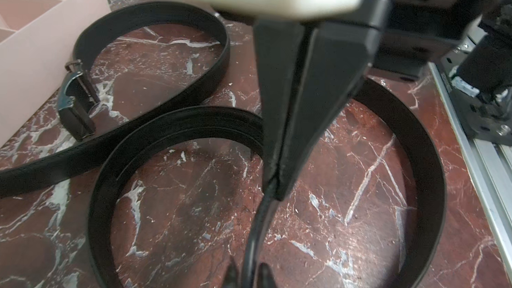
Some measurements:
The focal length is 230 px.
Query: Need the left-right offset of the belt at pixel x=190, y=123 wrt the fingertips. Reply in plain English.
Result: 6.1 cm to the left to line up with the belt at pixel x=190, y=123.
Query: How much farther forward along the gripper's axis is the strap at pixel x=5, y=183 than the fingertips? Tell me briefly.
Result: 9.2 cm or so.
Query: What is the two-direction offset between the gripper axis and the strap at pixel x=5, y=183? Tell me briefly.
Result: Shift 20.0 cm to the left and 2.6 cm down.
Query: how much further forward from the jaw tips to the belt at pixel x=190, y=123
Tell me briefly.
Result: 16.4 cm or so.
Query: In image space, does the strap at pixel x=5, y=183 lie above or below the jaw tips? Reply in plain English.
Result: The strap at pixel x=5, y=183 appears above the jaw tips in the photo.
